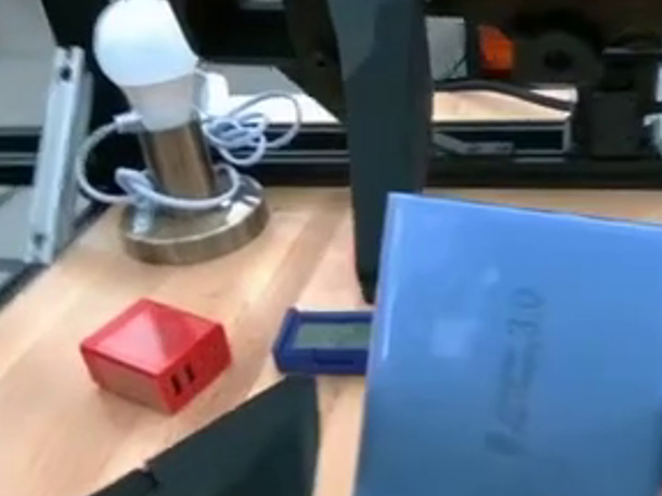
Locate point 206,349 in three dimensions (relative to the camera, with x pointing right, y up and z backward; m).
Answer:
(-0.059, -0.049, -0.371)

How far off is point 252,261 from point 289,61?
0.963 feet

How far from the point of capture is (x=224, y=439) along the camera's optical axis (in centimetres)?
8.3

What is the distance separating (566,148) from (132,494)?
1.541ft

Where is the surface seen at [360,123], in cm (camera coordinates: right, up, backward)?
(0.5, 2.0, -12.3)

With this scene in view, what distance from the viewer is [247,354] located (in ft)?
1.289

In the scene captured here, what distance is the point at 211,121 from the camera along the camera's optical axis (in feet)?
1.750

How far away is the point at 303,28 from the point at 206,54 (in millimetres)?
40

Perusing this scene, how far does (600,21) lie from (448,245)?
0.305ft

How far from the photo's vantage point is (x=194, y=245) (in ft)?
1.555

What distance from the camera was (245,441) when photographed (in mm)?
82

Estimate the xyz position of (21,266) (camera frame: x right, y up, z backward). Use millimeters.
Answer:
(-197, -13, -510)

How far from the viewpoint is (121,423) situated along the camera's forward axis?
36.3 cm

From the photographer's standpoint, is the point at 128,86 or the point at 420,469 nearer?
the point at 420,469

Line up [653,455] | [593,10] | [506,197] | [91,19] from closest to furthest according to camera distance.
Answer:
[653,455] < [593,10] < [506,197] < [91,19]

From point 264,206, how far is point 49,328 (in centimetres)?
15.2

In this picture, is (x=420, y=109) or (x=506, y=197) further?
(x=506, y=197)

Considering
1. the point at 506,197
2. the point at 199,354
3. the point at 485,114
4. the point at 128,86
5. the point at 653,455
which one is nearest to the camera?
the point at 653,455

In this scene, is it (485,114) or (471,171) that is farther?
(485,114)

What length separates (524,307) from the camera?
0.313 feet

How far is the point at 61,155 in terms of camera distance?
528 mm

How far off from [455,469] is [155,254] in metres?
0.402

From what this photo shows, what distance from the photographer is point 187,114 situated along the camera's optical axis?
47.0 centimetres
